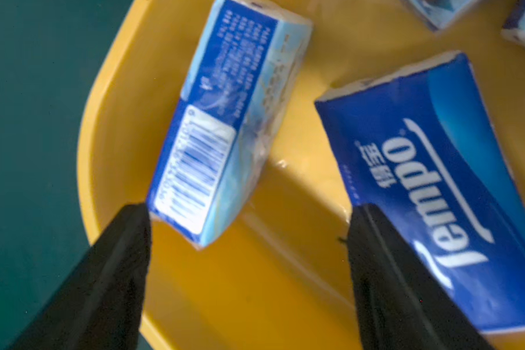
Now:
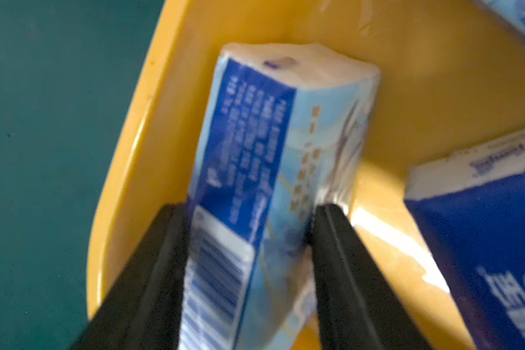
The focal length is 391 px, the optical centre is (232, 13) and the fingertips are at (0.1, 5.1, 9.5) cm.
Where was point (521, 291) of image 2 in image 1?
[379, 154]
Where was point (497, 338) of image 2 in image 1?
[362, 186]
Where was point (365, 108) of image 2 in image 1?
[304, 48]
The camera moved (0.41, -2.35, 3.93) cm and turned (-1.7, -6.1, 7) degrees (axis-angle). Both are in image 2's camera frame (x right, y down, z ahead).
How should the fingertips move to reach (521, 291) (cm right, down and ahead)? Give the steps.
In image 1: (379, 154)
Lens distortion: small
With the camera's turn undone = (379, 154) rotated by (1.7, 6.1, -7) degrees = (443, 125)
Disparity in y = 125 − 291 = -166 px
Pixels from centre = 125 − 13 = 112 px
Depth = (focal length × move down − pixels from centre × move ahead) / disparity = (391 × (-2.35) − 112 × 3.93) / (-166) = (-918.85 − 440.16) / (-166) = -1359.01 / (-166) = 8.2 cm
Right of the camera ≈ 6.1 cm
Down from the camera ≈ 5.4 cm
Offset = (right, down, depth) − fingertips = (6.1, 5.4, 8.2) − (0.1, 5.1, 9.5) = (6.0, 0.3, -1.3) cm
If I closed now, would that point be between the fingertips? no
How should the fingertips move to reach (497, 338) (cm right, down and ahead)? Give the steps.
In image 1: (362, 186)
Lens distortion: small
With the camera's turn undone = (362, 186) rotated by (1.7, 6.1, -7) degrees = (429, 160)
Disparity in y = 160 − 338 = -178 px
Pixels from centre = 160 − 13 = 147 px
Depth = (focal length × move down − pixels from centre × move ahead) / disparity = (391 × (-2.35) − 147 × 3.93) / (-178) = (-918.85 − 577.71) / (-178) = -1496.56 / (-178) = 8.4 cm
Right of the camera ≈ 5.7 cm
Down from the camera ≈ 6.6 cm
Offset = (right, down, depth) − fingertips = (5.7, 6.6, 8.4) − (0.1, 5.1, 9.5) = (5.6, 1.5, -1.1) cm
If I closed now, would that point be between the fingertips? no
